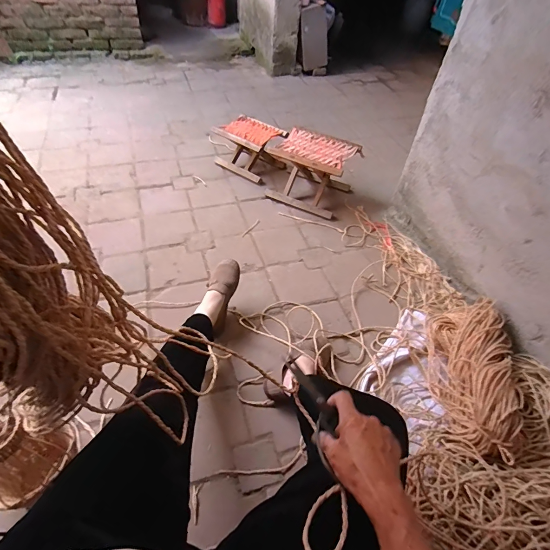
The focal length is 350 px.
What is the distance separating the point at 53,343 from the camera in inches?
13.48

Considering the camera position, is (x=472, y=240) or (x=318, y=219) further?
(x=318, y=219)

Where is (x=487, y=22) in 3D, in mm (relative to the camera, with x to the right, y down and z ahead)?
(596, -707, 973)

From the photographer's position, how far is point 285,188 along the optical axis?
5.185 ft

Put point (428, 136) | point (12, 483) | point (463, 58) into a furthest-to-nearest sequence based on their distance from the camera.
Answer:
point (428, 136) > point (463, 58) > point (12, 483)

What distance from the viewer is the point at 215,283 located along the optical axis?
1037 millimetres

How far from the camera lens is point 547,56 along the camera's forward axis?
840 millimetres

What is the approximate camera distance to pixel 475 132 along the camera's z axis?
107.1 centimetres

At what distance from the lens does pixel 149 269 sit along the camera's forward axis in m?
1.24

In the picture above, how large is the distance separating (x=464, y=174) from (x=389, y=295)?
476mm

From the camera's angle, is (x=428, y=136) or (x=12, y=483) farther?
(x=428, y=136)

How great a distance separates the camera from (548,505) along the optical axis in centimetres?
74.5

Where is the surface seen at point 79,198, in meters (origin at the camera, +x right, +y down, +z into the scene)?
(-0.857, -0.337, 1.518)

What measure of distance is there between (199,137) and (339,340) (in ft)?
4.74

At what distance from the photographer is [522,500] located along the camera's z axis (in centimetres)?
75.6

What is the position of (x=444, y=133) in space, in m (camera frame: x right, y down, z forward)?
(0.583, -0.487, 1.193)

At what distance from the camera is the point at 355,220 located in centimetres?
153.0

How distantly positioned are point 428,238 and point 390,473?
118.1 centimetres

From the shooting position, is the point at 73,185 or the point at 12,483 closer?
the point at 12,483

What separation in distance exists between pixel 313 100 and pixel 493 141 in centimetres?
175.6

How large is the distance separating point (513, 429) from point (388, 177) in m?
1.29

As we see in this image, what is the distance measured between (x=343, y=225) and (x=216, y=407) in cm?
92.5

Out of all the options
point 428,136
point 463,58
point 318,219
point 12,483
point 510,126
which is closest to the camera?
point 12,483
